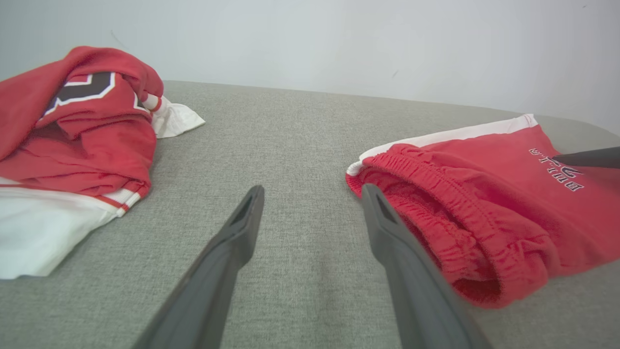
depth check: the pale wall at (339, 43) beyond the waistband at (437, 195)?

Yes

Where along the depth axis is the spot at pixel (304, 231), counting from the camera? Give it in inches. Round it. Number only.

7

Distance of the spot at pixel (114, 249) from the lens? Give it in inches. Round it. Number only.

6

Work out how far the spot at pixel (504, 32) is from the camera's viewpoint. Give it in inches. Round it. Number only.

20

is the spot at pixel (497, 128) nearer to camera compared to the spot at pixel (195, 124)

No

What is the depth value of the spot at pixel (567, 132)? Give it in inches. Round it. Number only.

15

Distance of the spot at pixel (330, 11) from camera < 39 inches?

Yes

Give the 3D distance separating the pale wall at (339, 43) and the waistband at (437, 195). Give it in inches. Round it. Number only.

18

